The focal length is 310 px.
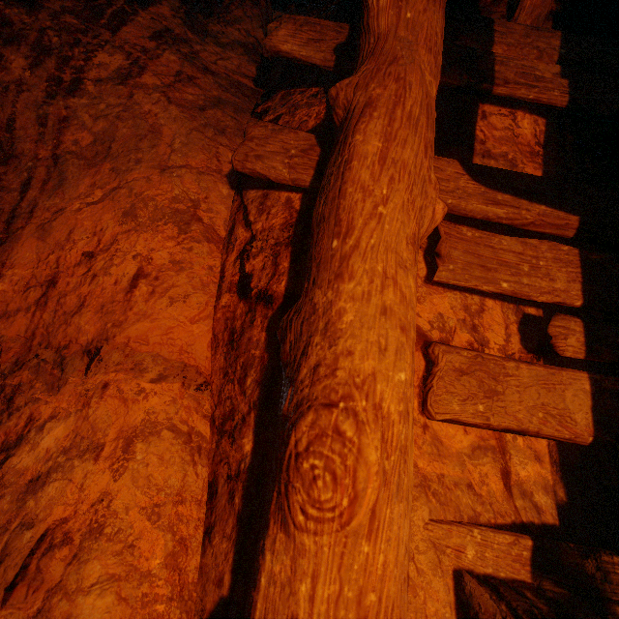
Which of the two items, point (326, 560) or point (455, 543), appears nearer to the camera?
point (326, 560)

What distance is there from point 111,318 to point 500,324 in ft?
5.14

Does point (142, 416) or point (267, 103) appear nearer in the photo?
point (142, 416)

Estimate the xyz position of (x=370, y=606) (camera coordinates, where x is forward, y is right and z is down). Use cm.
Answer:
(56, 11, 53)

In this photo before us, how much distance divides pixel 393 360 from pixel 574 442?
2.77ft

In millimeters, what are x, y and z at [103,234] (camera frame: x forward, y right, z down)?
(1346, -898, -326)

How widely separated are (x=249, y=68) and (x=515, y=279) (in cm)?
206

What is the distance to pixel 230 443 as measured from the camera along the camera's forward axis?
1060mm

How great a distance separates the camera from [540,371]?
1.06 meters

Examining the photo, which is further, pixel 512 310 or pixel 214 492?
pixel 512 310

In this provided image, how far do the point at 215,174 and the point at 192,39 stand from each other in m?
1.14

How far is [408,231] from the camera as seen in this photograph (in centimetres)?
85

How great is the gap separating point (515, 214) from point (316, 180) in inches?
31.8

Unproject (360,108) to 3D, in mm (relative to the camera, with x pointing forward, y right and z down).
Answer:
(890, 146, -577)

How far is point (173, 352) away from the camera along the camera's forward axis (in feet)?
3.84

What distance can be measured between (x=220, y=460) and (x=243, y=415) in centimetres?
17

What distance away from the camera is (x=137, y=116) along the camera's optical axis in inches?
61.7

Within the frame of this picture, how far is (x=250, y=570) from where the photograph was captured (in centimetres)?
83

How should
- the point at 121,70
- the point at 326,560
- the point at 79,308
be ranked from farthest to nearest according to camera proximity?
the point at 121,70 → the point at 79,308 → the point at 326,560

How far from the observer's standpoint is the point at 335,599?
0.54m

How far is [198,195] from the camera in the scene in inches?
57.1

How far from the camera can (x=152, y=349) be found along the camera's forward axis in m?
1.15

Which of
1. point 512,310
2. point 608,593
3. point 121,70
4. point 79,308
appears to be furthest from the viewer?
point 121,70
